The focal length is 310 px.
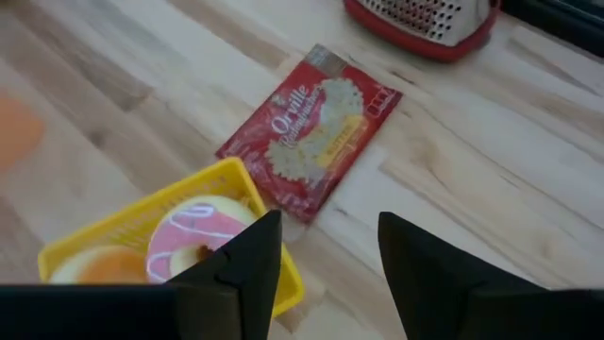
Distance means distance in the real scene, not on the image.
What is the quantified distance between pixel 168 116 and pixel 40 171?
0.132 m

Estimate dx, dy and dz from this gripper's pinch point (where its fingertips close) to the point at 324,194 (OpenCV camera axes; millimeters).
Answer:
(8, 1, 155)

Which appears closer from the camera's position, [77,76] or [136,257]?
[136,257]

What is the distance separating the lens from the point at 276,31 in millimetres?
348

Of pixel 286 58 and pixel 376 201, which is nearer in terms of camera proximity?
pixel 376 201

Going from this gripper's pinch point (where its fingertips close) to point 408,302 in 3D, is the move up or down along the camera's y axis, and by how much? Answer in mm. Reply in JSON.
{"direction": "down", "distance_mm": 17}

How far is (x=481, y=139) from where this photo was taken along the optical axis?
0.292m

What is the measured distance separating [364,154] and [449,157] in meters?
0.080

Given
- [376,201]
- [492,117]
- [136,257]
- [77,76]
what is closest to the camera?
[136,257]

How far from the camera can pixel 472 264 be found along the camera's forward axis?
0.067 m

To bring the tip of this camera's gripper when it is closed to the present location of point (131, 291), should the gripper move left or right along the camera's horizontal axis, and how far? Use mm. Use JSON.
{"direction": "left", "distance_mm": 30}

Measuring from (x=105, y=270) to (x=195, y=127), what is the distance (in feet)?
0.507

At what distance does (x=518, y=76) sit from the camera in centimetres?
31.6

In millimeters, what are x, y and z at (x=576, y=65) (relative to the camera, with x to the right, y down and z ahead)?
(288, -111, 318)

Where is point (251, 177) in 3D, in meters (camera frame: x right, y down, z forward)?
(-0.044, 0.005, 0.268)

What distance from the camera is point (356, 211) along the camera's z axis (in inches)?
10.69

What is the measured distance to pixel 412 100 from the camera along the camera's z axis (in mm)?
310

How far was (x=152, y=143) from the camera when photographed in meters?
0.302

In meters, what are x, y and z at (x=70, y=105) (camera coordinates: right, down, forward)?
(-0.246, -0.070, 0.321)

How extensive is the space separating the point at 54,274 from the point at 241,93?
0.215 metres

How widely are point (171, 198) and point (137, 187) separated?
0.083 meters

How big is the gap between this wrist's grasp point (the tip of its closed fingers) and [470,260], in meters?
0.049

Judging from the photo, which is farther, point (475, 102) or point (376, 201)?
point (475, 102)

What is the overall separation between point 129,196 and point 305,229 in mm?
166

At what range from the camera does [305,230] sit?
0.267m

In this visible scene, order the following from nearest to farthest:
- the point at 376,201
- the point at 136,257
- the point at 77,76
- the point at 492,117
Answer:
the point at 136,257
the point at 376,201
the point at 492,117
the point at 77,76

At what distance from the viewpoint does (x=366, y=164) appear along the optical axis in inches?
11.28
